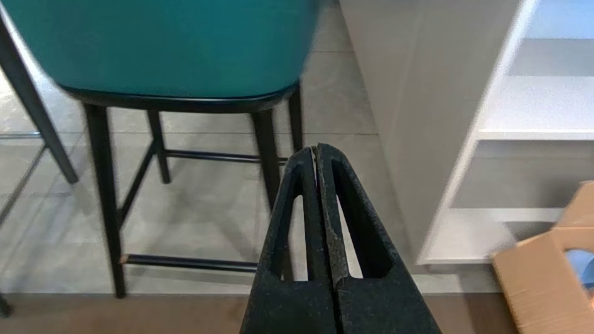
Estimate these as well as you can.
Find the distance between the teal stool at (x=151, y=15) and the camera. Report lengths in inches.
17.1 inches.
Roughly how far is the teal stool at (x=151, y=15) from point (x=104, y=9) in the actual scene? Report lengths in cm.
5.1 centimeters.
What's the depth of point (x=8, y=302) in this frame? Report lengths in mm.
896 millimeters.
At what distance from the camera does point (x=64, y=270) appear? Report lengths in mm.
965 millimeters.
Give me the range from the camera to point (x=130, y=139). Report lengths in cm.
133.7 centimeters.
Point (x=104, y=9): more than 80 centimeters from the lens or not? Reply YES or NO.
NO.
